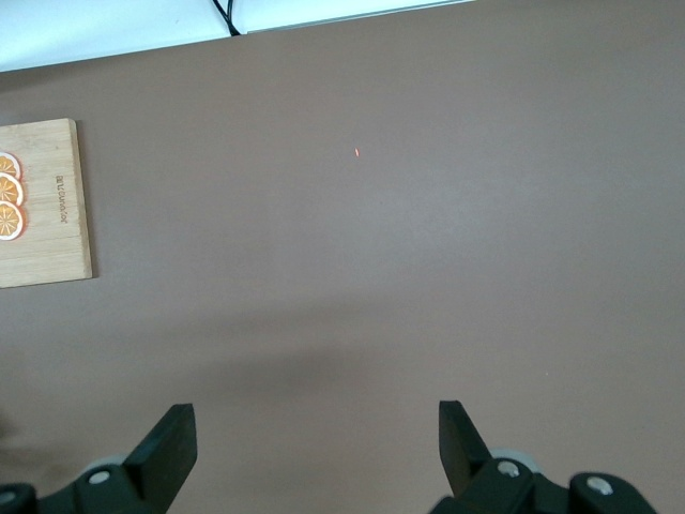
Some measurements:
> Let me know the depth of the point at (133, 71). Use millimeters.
roughly 613 millimeters
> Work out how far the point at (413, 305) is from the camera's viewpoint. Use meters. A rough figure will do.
roughly 0.59 meters
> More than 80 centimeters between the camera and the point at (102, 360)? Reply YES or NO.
NO
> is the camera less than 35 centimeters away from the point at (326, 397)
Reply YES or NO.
NO
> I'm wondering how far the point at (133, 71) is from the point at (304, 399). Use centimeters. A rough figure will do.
roughly 55 centimeters
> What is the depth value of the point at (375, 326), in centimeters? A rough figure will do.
roughly 59 centimeters
